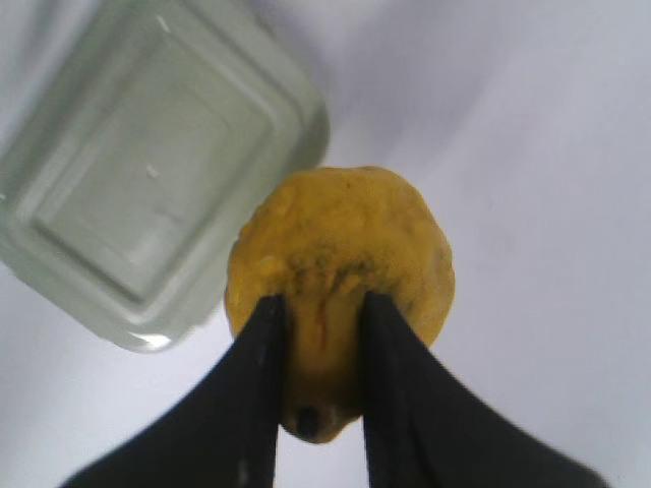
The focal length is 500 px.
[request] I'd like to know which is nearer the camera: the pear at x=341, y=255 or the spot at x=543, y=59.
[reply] The pear at x=341, y=255 is nearer the lens.
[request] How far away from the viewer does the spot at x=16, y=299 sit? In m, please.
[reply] The depth is 0.281 m.
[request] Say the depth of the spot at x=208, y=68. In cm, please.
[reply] Close to 24.3 cm.
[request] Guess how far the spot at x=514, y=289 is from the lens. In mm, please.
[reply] The camera is 287 mm from the spot at x=514, y=289.
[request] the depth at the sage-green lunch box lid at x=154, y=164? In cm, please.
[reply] 24.9 cm.
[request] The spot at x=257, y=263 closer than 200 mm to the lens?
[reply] Yes.
